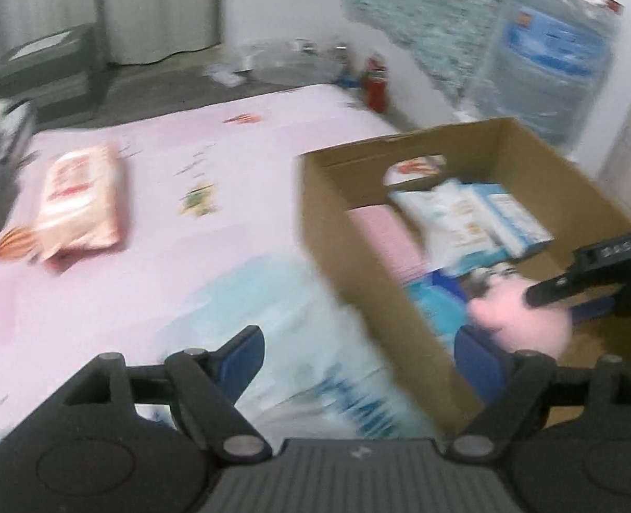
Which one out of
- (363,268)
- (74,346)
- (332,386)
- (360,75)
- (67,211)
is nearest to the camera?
(332,386)

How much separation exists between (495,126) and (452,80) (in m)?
0.894

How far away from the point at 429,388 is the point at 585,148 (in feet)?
2.824

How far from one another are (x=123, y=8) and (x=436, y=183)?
217.3cm

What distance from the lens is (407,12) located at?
124.2 cm

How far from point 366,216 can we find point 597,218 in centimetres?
25.9

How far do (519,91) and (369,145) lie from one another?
21.16 inches

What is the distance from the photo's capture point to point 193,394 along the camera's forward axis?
8.1cm

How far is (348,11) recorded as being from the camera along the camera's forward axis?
166.3 cm

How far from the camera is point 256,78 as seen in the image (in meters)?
1.718

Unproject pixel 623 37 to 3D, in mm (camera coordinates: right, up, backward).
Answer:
(661, 481, -545)

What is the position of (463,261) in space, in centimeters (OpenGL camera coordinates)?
(14.8, -0.5, -37.0)

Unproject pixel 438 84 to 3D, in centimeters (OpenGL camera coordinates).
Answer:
(42.8, 61.8, -124.4)

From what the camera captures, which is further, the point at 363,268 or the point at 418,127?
the point at 418,127

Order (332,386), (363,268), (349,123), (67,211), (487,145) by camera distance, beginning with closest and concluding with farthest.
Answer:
(332,386) < (363,268) < (67,211) < (487,145) < (349,123)

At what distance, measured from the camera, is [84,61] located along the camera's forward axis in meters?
1.362

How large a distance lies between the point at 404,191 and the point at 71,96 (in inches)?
67.79

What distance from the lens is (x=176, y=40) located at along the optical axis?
190.9cm

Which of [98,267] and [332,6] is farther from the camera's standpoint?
[332,6]

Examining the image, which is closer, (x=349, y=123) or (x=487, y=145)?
(x=487, y=145)

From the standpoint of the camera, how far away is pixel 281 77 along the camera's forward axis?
1.680m

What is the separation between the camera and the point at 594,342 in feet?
1.034

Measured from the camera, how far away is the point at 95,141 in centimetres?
55.5
